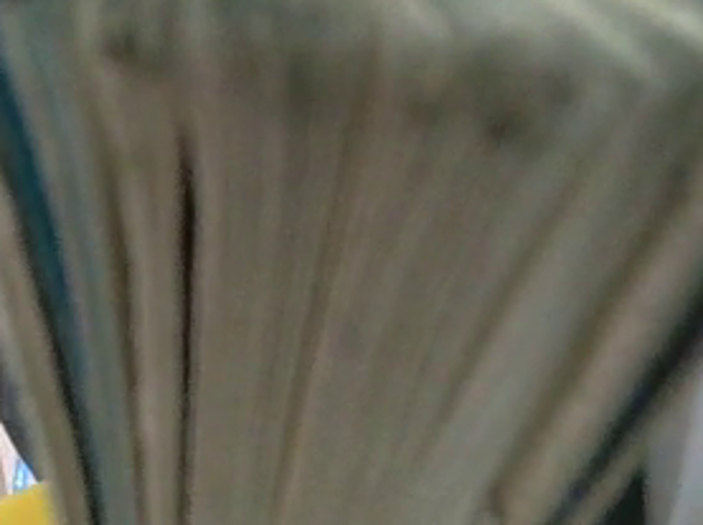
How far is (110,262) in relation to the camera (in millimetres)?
55

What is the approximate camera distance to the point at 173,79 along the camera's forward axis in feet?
0.17

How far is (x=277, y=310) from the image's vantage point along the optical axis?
0.183ft

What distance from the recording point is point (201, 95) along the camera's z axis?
53 millimetres

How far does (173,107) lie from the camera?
2.07 inches

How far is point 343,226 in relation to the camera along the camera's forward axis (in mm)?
55

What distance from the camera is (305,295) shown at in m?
0.06
